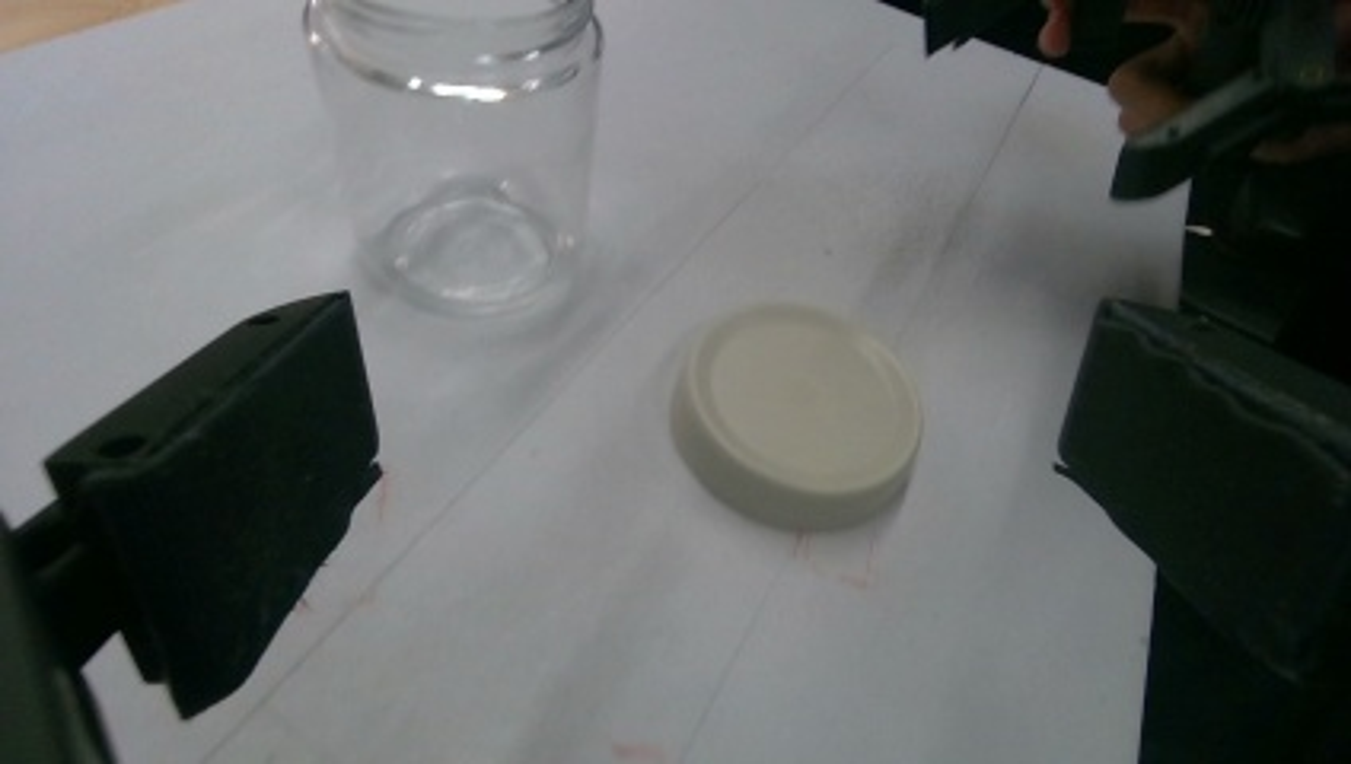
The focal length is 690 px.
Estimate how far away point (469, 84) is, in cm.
18.8
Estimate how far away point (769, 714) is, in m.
0.181
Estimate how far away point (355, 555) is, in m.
0.190
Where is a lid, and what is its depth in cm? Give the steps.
Position in the image: (798, 415)
Opposite edges: (687, 364), (909, 475)
Apparent size = √((909 − 687)² + (475 − 364)²) = 248 px
Real size ≈ 7.9 cm
Depth = focal length × real size / apparent size = 690 × 7.9 / 248 = 22.0 cm
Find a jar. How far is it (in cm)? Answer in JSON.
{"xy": [454, 151], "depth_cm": 20.1}
